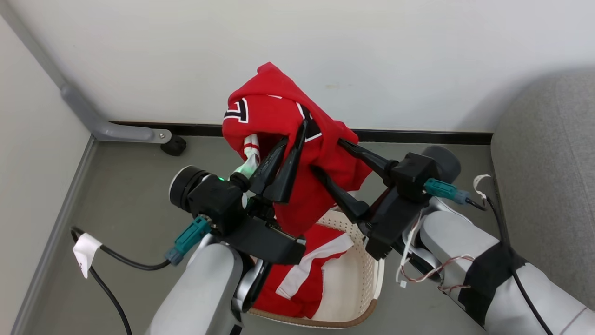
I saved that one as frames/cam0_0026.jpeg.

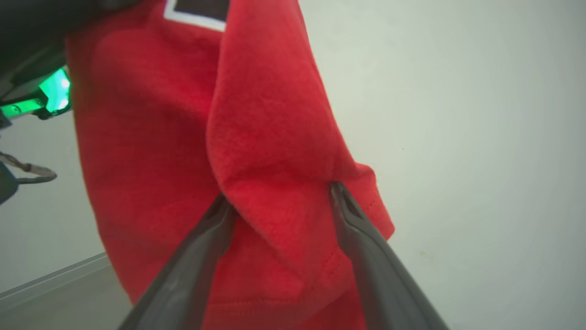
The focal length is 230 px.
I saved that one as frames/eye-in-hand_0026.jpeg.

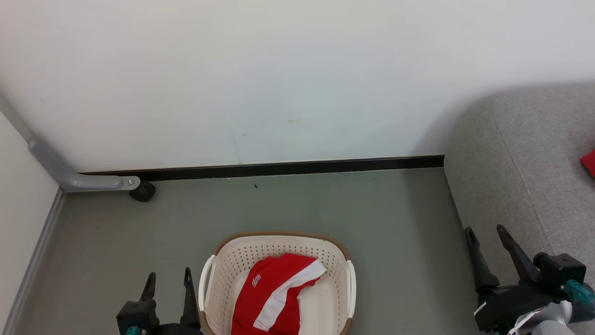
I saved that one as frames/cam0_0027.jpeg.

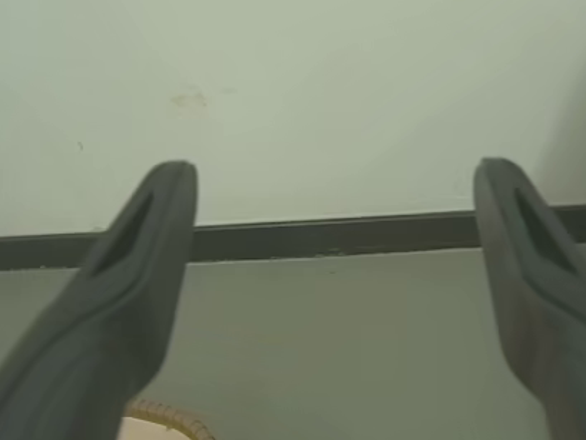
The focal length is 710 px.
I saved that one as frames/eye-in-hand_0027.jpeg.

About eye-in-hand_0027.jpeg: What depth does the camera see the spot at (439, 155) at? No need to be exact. Approx. 65 centimetres.
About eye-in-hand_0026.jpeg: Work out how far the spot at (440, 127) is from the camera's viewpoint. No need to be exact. Approx. 40 centimetres.
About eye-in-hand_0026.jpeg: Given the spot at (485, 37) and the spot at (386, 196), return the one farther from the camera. The spot at (386, 196).
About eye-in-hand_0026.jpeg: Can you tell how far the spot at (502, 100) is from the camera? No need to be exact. Approx. 32 centimetres.
